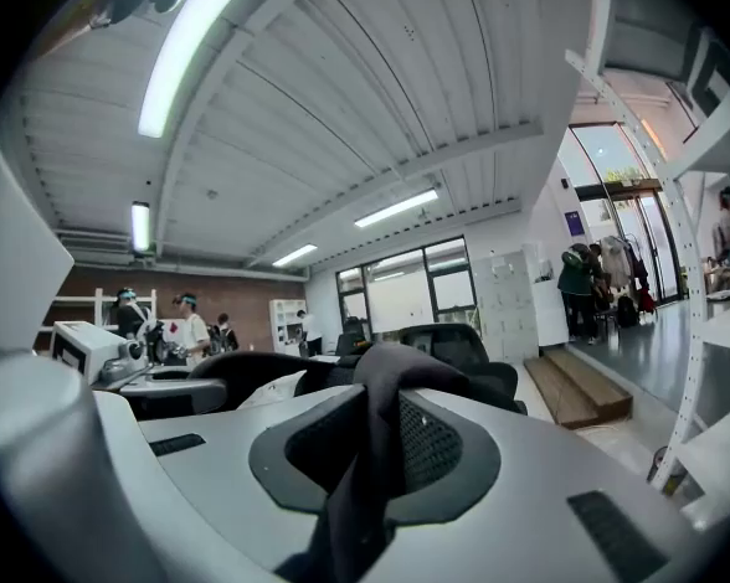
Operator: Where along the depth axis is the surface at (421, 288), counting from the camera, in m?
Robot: It's 4.22 m away.
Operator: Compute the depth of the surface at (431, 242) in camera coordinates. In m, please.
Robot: Maybe 4.06 m.
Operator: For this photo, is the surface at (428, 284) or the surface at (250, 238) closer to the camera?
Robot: The surface at (250, 238) is closer.
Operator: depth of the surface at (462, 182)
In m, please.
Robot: It's 2.48 m away.
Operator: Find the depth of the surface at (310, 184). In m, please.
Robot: Approximately 2.29 m.
